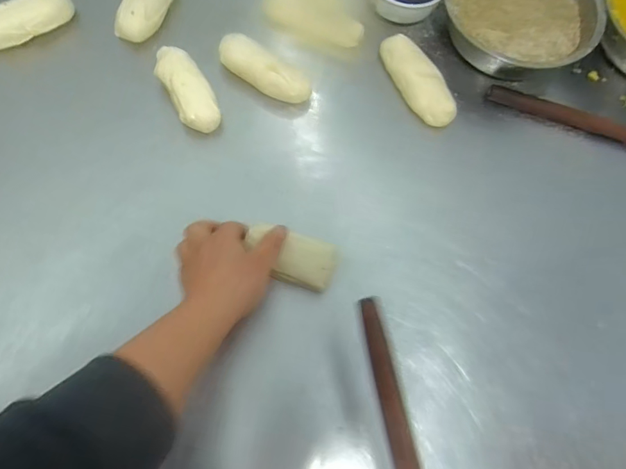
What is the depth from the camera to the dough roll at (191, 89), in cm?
56.5
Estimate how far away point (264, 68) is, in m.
0.56
